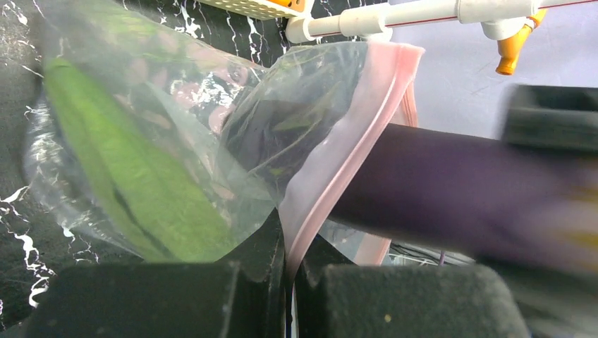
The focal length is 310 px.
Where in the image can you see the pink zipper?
(352, 134)

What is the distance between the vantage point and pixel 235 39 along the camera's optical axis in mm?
427

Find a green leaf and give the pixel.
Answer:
(119, 176)

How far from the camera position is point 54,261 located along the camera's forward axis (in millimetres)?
320

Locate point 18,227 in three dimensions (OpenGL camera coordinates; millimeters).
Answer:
(-268, -55, -294)

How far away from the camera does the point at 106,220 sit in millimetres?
338

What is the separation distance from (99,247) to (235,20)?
339 millimetres

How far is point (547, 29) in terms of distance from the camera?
555 mm

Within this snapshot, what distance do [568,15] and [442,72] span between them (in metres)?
0.223

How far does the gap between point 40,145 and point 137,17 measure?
0.164 metres

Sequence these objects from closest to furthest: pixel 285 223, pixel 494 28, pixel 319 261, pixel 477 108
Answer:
pixel 319 261 → pixel 285 223 → pixel 494 28 → pixel 477 108

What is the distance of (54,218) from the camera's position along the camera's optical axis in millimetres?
313

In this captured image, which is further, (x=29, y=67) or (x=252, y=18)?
(x=252, y=18)

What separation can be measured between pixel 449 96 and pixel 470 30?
0.141 meters

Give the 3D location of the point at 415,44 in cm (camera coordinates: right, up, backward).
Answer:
(29.0, 30.4, -72.2)

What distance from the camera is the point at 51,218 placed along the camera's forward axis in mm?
311

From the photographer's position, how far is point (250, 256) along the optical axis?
0.081 metres

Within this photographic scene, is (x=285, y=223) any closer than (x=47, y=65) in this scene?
Yes

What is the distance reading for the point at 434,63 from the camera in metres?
0.706
